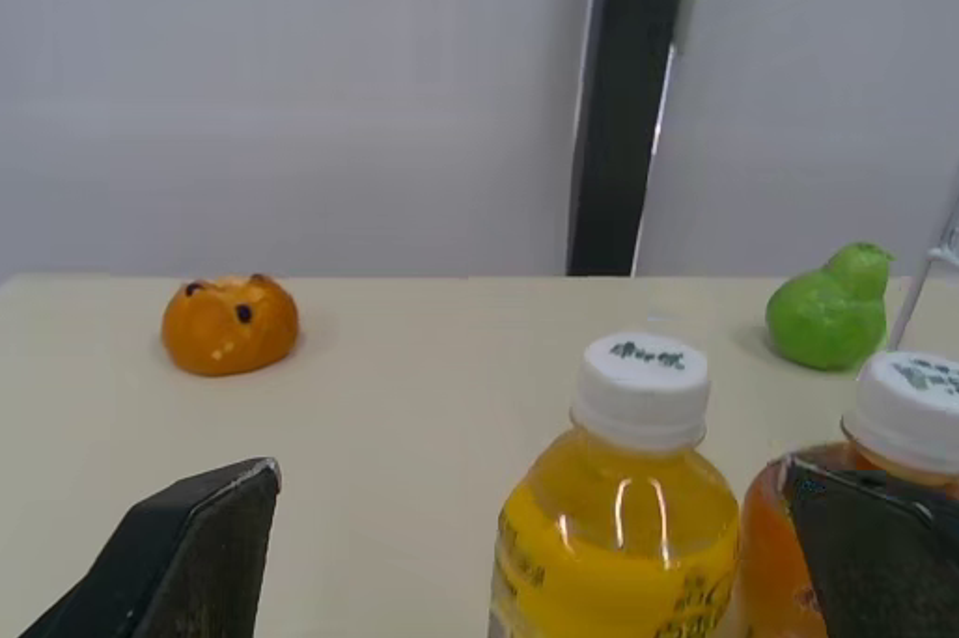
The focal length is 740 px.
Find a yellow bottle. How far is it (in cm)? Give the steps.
Location: (609, 597)
Edges: (493, 576), (727, 597)
Size in pixels = sqrt((727 - 493)^2 + (597 - 576)^2) = 235 px
Physical size: about 5.8 cm
Depth = focal length * physical size / size in pixels = 740 * 5.8 / 235 = 18.3 cm
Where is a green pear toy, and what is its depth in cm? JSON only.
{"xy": [827, 306], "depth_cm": 48.0}
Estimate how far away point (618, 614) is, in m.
0.168
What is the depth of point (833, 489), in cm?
9.1
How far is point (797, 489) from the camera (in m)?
0.101
